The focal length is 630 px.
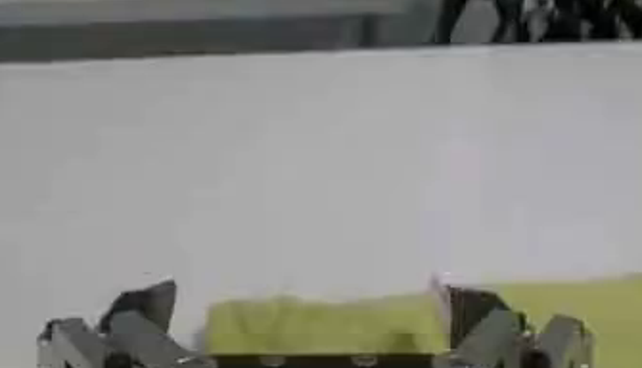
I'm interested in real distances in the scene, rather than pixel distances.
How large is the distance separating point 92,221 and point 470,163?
208 mm

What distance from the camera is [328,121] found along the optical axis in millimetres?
409

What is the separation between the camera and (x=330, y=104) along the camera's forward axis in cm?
43.2

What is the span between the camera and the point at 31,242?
0.29 metres

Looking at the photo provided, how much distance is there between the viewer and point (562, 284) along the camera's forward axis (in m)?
0.28

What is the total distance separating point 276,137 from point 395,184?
8.5 centimetres

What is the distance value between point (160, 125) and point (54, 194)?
92 millimetres

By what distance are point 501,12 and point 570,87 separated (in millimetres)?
737

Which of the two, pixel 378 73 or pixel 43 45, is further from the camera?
pixel 43 45

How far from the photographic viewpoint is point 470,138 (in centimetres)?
39.3

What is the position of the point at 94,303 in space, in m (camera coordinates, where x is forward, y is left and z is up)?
(0.255, 0.093, -0.049)

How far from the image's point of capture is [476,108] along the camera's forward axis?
0.43 metres

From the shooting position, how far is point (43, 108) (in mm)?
414

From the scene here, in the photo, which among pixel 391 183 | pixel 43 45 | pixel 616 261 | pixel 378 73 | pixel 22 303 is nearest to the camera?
pixel 22 303

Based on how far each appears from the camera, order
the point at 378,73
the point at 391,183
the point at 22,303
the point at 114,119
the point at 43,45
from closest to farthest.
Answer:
1. the point at 22,303
2. the point at 391,183
3. the point at 114,119
4. the point at 378,73
5. the point at 43,45

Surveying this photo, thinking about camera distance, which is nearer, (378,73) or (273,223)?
(273,223)

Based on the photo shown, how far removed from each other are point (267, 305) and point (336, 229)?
0.207 feet

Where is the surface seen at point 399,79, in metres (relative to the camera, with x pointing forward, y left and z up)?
(0.473, -0.057, 0.078)

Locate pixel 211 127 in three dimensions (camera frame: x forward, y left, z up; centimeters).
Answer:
(39.6, 7.0, 3.6)

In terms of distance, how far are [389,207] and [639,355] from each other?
0.410 ft

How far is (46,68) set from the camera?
47.4 centimetres

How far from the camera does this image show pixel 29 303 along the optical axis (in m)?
0.25

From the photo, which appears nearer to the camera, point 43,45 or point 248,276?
point 248,276
